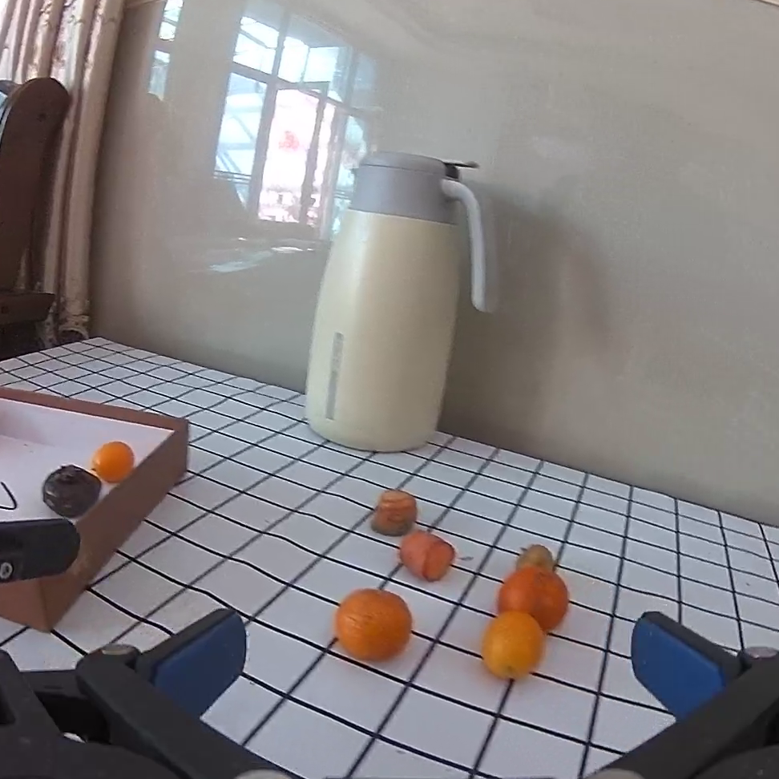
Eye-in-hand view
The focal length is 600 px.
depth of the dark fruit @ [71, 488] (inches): 14.1
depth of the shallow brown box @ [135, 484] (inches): 14.3
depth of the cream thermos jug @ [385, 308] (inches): 20.3
